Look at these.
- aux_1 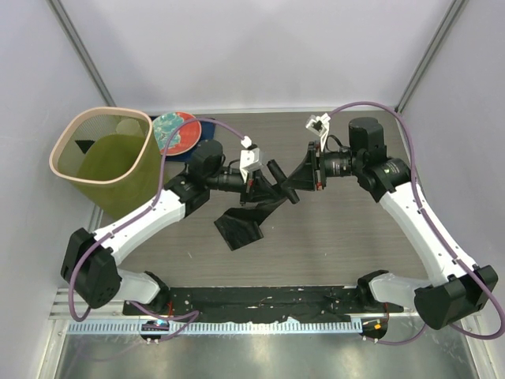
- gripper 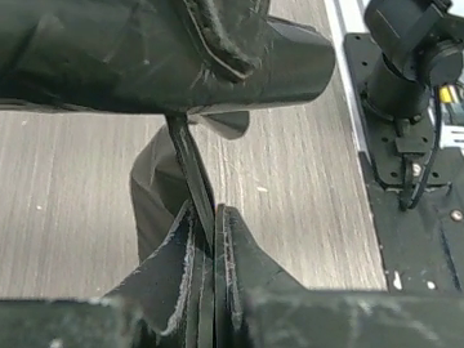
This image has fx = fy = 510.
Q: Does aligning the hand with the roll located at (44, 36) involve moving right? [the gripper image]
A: nope
